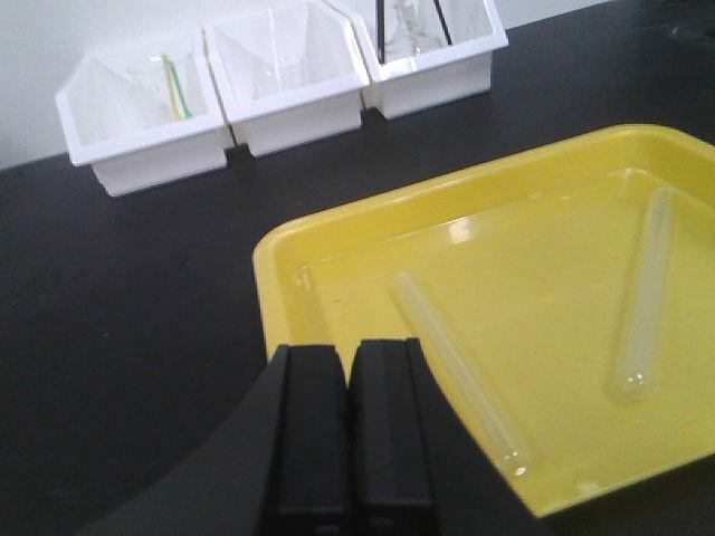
Q1. What distance separates the point at (238, 508) from the camera?
A1. ~0.064 meters.

Q2. Am I right that the point at (379, 379) is closer to the camera than the point at (342, 111), or not?
A2. Yes.

Q3. How far into the scene is the point at (324, 405), counting from the camera?
A3. ~0.093 meters.

Q4. depth of the point at (674, 45)
A4. ~0.657 meters.

Q5. Guess how far the point at (503, 262) is from the lens.
A5. ~0.384 meters.

